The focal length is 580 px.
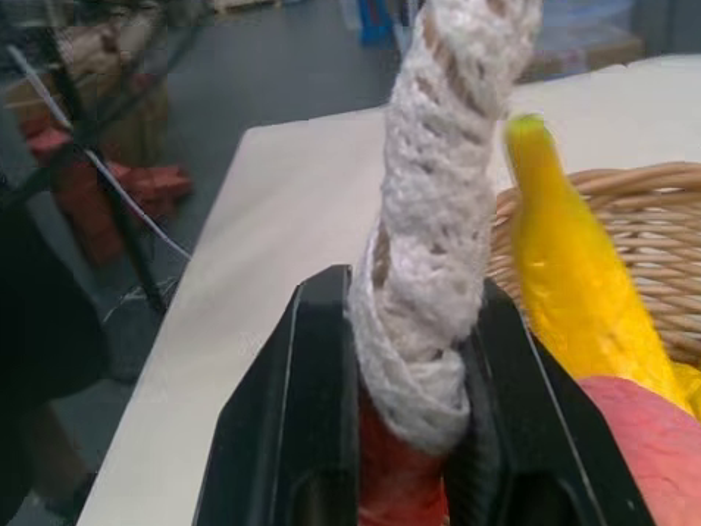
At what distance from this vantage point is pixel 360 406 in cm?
6.7

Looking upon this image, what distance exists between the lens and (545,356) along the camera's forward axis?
0.226 ft

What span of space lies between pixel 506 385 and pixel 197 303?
393 millimetres

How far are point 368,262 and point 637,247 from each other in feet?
0.707

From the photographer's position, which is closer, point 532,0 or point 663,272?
point 532,0

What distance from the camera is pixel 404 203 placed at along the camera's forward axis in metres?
0.062

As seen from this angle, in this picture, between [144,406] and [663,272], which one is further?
[144,406]

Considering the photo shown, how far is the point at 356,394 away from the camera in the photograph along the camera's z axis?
6.2 cm

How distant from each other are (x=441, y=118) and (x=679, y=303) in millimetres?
235

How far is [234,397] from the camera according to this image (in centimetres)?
6.3

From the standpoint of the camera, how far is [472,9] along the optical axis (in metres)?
0.060

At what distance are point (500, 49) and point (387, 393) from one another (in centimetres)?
3.9

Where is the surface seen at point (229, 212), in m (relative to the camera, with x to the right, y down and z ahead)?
(-0.108, -0.046, 0.517)

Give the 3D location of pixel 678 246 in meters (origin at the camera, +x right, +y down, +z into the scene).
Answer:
(0.138, -0.007, 0.242)

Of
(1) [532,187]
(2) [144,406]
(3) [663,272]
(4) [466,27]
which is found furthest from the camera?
(2) [144,406]

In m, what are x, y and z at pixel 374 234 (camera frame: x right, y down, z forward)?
(0.003, -0.003, 0.065)

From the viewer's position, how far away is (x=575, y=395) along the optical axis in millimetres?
65

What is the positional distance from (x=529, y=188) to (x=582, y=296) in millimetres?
37

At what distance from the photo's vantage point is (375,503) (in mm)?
73

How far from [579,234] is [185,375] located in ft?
0.887

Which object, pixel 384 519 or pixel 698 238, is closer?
pixel 384 519

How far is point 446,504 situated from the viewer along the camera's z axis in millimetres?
73

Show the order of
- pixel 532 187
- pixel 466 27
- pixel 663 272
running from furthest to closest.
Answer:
1. pixel 663 272
2. pixel 532 187
3. pixel 466 27
